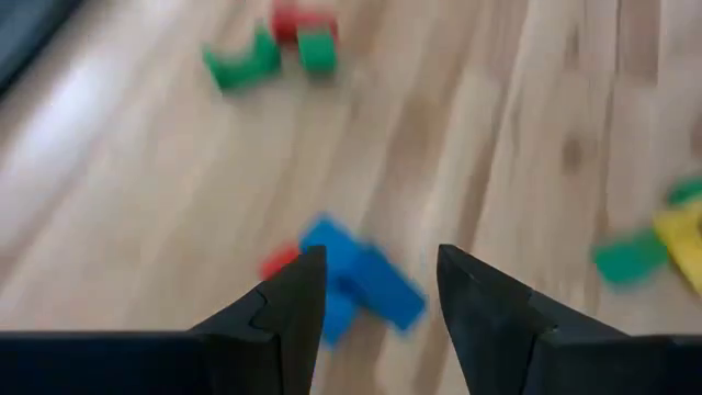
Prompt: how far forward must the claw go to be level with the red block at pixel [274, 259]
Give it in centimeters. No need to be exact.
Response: 12 centimetres.

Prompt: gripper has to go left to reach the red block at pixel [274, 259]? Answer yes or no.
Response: Yes.

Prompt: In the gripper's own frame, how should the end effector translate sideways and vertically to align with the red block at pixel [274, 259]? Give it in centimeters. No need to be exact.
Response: Left 7 centimetres and down 7 centimetres.

